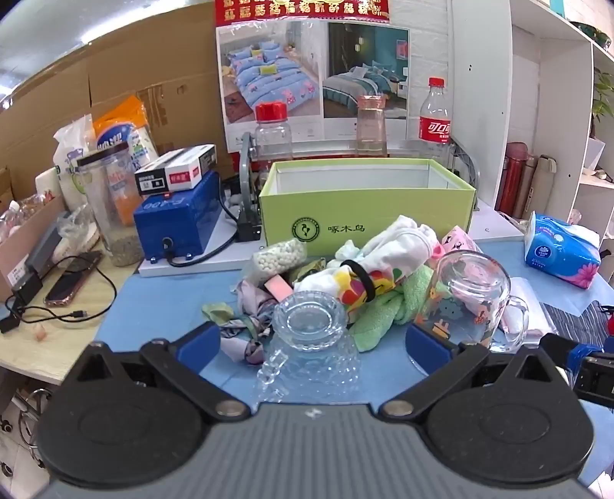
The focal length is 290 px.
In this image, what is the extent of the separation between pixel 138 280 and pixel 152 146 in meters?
0.302

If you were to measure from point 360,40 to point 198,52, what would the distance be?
33.2cm

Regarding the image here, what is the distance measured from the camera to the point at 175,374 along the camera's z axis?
0.070 m

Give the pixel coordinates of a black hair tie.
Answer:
(370, 285)

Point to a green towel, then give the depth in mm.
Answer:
(384,315), 263 mm

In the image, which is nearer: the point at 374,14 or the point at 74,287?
the point at 74,287

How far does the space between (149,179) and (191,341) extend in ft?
1.203

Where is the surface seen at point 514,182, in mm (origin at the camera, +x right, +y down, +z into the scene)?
(553, -204, 637)

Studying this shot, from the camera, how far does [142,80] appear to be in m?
0.437

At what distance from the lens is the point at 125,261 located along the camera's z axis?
0.406 m

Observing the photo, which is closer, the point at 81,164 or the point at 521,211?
the point at 81,164

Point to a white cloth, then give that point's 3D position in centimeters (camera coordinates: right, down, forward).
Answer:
[399, 242], at (7.5, -1.2, 24.9)

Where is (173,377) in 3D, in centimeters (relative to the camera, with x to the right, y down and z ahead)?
(-4.0, 3.4, 6.8)

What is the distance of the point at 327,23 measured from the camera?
433mm

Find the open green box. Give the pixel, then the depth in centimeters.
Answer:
[365, 209], 33.6 centimeters

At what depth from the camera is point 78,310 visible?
0.980 ft

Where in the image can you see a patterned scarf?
[250,326]

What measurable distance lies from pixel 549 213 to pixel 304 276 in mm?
758

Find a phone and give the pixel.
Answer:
[69,286]

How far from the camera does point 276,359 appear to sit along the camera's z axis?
0.185m

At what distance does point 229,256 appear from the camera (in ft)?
1.252

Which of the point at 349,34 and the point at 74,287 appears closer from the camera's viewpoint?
the point at 74,287

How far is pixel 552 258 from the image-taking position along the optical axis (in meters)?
0.314
